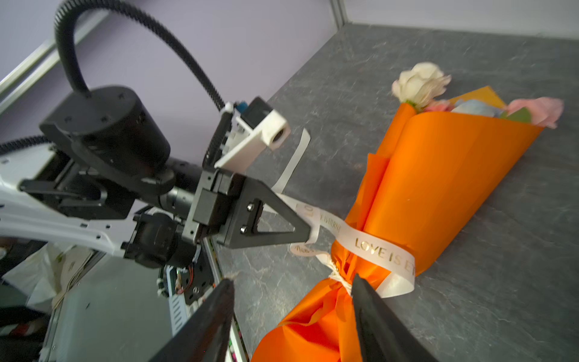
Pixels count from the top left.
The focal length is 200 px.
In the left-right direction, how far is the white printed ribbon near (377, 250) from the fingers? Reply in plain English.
Lining my fingers up with the white printed ribbon near (377, 250) takes a sideways move of 9.3 cm to the right.
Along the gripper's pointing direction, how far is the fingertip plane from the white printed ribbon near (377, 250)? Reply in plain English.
Depth-wise, along the approach, the white printed ribbon near (377, 250) lies in front of the fingers by 10.0 cm.
